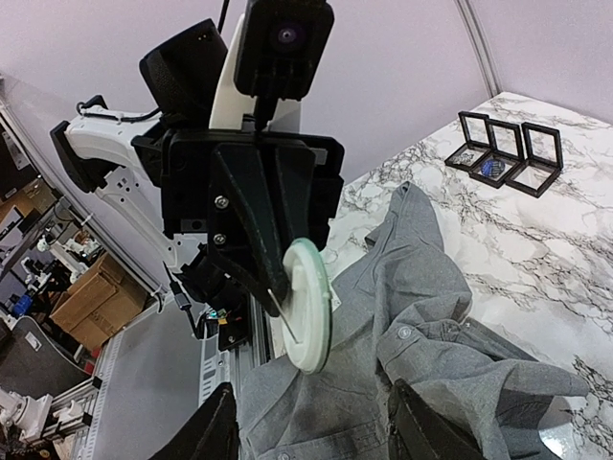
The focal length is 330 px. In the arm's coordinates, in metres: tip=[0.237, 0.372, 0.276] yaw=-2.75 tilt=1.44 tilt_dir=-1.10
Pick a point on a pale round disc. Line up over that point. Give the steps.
Pale round disc: at (307, 306)
Going straight down, the gripper lands: below the picture
Gap right in the picture ≈ 0.013 m
Gap up in the picture ≈ 0.015 m
Picture right, in the arm's axes = (cos(yaw), sin(yaw)) = (cos(-2.75), sin(-2.75)) = (-0.924, -0.382)
Picture up, in the arm's axes = (-sin(yaw), cos(yaw)) = (0.382, -0.924)
Move = gap right × picture right + gap up × picture up = 0.013 × (-0.924, -0.382) + 0.015 × (0.382, -0.924) = (-0.006, -0.019) m
Target = tip + move = (0.237, 0.372) + (-0.006, -0.019) = (0.231, 0.353) m
Length of the move = √((-0.006)² + (-0.019)²) = 0.01992 m
Lined up before the move (within 0.02 m)? 0.01992 < 0.02, so yes
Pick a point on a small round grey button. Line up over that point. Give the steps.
Small round grey button: at (405, 331)
Going straight down, the gripper lands: below the picture
Gap right in the picture ≈ 0.008 m
Gap up in the picture ≈ 0.130 m
Picture right, in the arm's axes = (cos(yaw), sin(yaw)) = (cos(-2.75), sin(-2.75)) = (-0.924, -0.382)
Picture up, in the arm's axes = (-sin(yaw), cos(yaw)) = (0.382, -0.924)
Move = gap right × picture right + gap up × picture up = 0.008 × (-0.924, -0.382) + 0.130 × (0.382, -0.924) = (0.042, -0.123) m
Target = tip + move = (0.237, 0.372) + (0.042, -0.123) = (0.279, 0.249) m
Length of the move = √(0.042² + (-0.123)²) = 0.130 m
Lined up before the move (within 0.02 m)? 0.130 ≥ 0.02, so no
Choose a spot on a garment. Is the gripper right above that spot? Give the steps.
Garment: at (405, 294)
Going straight down, the gripper lands: below the picture
Gap right in the picture ≈ 0.010 m
Gap up in the picture ≈ 0.231 m
Picture right, in the arm's axes = (cos(yaw), sin(yaw)) = (cos(-2.75), sin(-2.75)) = (-0.924, -0.382)
Picture up, in the arm's axes = (-sin(yaw), cos(yaw)) = (0.382, -0.924)
Move = gap right × picture right + gap up × picture up = 0.010 × (-0.924, -0.382) + 0.231 × (0.382, -0.924) = (0.079, -0.217) m
Target = tip + move = (0.237, 0.372) + (0.079, -0.217) = (0.316, 0.155) m
Length of the move = √(0.079² + (-0.217)²) = 0.231 m
Lined up (within 0.02 m)? 0.231 ≥ 0.02, so no
